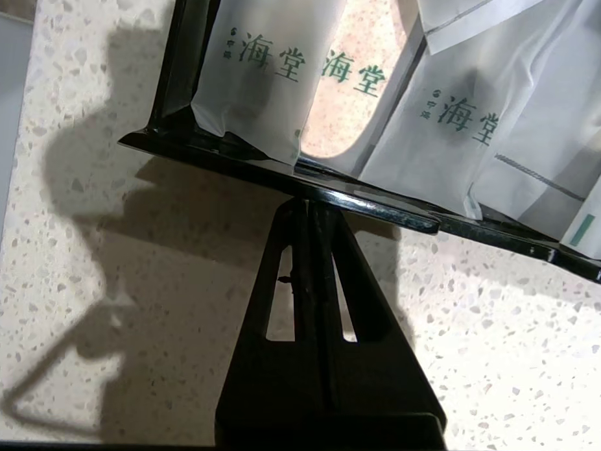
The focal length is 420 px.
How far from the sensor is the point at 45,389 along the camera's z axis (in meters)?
0.18

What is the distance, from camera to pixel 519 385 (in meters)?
0.19

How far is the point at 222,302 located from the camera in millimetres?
171

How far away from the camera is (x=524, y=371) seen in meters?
0.18

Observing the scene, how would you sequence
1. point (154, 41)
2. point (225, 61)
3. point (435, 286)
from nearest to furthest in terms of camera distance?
point (225, 61), point (154, 41), point (435, 286)

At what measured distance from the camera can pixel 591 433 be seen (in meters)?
0.19

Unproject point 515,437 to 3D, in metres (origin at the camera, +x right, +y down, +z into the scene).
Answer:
(0.095, 0.094, 0.190)

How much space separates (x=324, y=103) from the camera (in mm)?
149

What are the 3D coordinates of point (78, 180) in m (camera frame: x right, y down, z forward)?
(-0.086, -0.017, 0.158)

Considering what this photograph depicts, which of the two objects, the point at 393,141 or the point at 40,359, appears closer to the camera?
the point at 393,141

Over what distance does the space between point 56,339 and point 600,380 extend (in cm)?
23.4

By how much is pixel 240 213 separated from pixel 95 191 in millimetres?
57

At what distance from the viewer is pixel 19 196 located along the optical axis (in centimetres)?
15.8

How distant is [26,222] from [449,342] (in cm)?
18.0

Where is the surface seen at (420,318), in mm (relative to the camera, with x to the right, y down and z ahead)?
(49, 38, 176)

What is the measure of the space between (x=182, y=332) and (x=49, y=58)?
11.6cm

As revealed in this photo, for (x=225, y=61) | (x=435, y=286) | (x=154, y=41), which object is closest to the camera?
(x=225, y=61)

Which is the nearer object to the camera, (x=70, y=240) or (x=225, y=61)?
(x=225, y=61)

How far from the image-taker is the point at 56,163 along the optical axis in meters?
0.16

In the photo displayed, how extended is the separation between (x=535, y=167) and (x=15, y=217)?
19.4 centimetres

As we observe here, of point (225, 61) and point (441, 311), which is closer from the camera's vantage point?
point (225, 61)

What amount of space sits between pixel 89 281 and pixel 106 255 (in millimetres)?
14

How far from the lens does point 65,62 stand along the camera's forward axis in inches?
5.82
